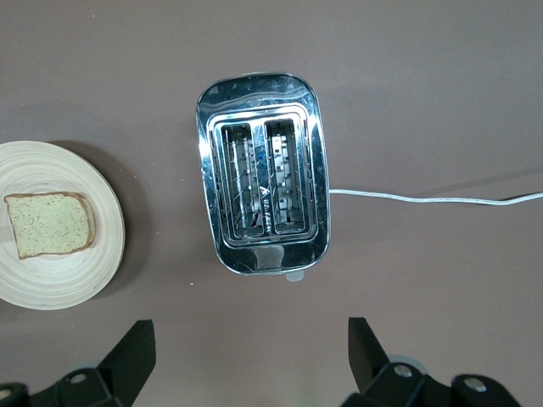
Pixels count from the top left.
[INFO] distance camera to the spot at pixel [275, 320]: 0.626 m
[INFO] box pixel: no box visible
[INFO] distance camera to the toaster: 0.407 m
